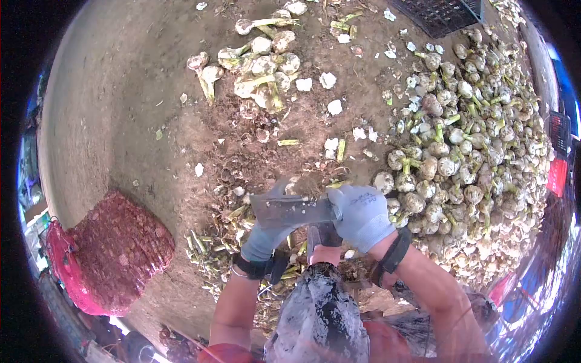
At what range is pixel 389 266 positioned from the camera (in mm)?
245

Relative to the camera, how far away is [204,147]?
0.441m

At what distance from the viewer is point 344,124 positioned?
1.456 feet

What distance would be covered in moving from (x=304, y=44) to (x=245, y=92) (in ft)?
0.637

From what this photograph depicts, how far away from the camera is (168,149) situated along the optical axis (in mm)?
428

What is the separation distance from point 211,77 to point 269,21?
0.640ft

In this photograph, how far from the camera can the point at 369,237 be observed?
26.6 centimetres

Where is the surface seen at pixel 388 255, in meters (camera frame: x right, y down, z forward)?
(0.127, 0.104, 0.247)

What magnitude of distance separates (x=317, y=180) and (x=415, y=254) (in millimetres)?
308

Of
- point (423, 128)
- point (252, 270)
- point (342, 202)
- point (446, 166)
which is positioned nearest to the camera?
point (342, 202)

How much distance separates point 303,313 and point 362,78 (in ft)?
1.649

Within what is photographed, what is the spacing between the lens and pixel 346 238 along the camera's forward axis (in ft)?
0.931

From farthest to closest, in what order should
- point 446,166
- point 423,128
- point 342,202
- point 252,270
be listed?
point 423,128, point 446,166, point 252,270, point 342,202

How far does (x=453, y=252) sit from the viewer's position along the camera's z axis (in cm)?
45.8

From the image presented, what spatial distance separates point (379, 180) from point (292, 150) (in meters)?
0.241

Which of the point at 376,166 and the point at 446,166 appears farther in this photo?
the point at 376,166

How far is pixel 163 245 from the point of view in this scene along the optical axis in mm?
473

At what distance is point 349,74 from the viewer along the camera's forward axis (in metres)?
0.394

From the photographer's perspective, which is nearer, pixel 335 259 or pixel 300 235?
pixel 335 259

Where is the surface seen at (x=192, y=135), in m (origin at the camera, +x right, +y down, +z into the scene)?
(-0.299, -0.138, 0.426)

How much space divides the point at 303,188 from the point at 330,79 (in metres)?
0.285

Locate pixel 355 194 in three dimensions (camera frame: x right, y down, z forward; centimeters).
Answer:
(7.8, 1.3, 27.7)

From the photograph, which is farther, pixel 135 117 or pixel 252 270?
pixel 135 117
